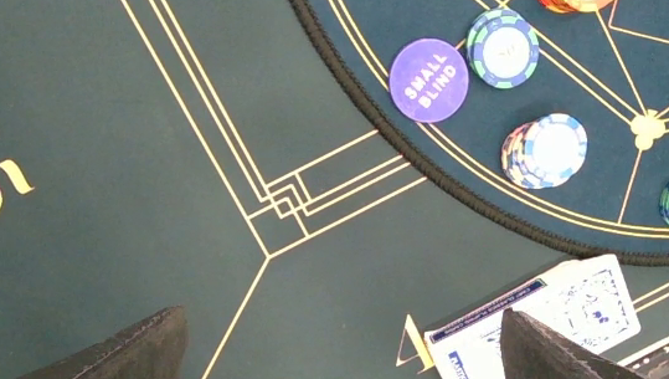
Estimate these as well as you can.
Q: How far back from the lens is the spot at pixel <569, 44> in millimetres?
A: 319
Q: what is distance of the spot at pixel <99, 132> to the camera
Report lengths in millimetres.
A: 313
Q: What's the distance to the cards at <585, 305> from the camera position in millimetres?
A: 337
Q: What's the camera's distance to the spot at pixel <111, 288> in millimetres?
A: 329
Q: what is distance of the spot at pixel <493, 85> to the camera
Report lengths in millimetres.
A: 310
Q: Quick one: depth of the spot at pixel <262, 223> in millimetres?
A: 328
